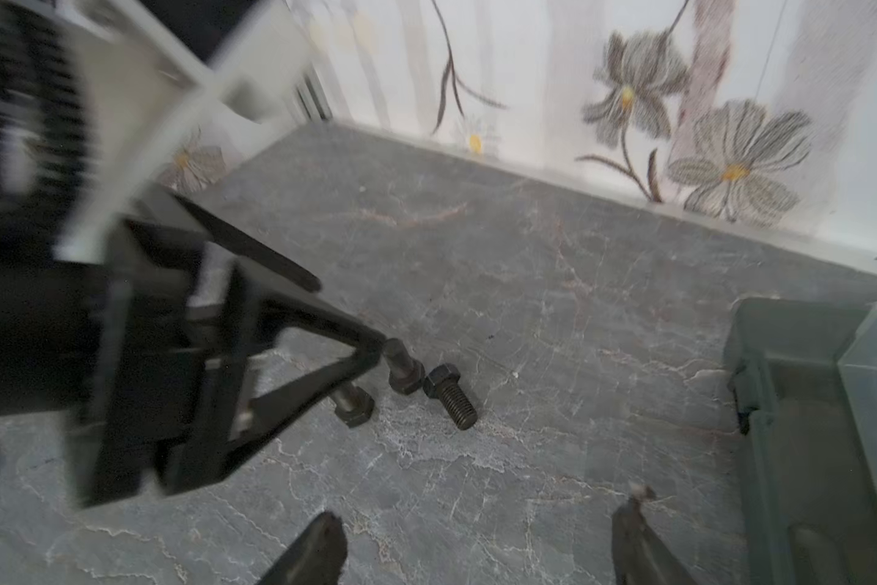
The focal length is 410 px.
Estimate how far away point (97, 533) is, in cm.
27.8
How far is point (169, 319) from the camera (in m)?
0.11
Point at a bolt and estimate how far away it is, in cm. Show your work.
Position in the image: (442, 386)
Opposite edges: (431, 370), (477, 419)
Apparent size = sqrt((477 - 431)^2 + (419 - 370)^2) = 67 px
True size: about 4.2 cm
Depth = focal length * true size / apparent size = 410 * 4.2 / 67 = 25.7 cm
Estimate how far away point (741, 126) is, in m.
0.33
